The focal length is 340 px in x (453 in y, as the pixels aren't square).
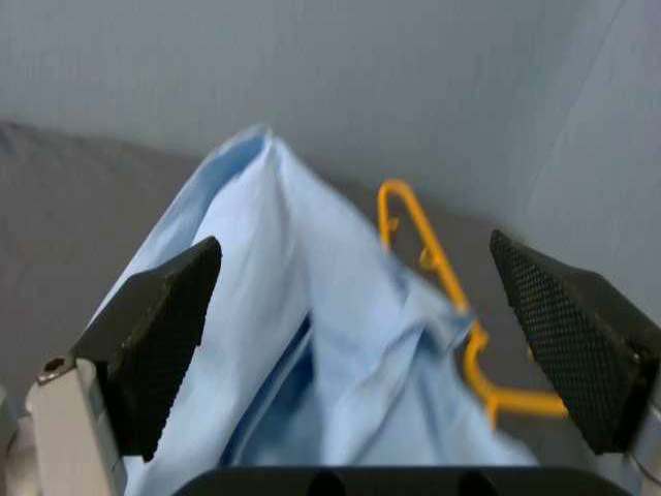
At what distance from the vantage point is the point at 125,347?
72 millimetres

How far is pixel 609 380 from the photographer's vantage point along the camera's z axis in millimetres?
75

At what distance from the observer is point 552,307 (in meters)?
0.092

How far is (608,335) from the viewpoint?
0.075 metres

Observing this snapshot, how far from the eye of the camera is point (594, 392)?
0.262 ft

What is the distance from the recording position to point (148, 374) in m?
0.078

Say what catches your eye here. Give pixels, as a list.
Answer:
- yellow hanger (444, 279)

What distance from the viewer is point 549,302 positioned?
93mm
